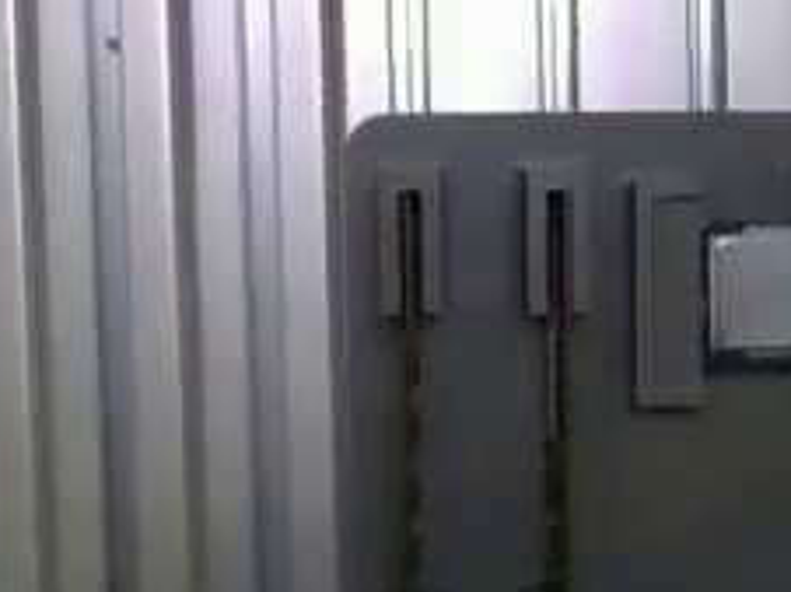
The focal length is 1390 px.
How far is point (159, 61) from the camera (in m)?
0.359
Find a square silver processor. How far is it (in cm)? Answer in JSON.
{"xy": [768, 271], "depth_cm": 34.8}
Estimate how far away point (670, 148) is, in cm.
35.6
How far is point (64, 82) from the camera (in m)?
0.359
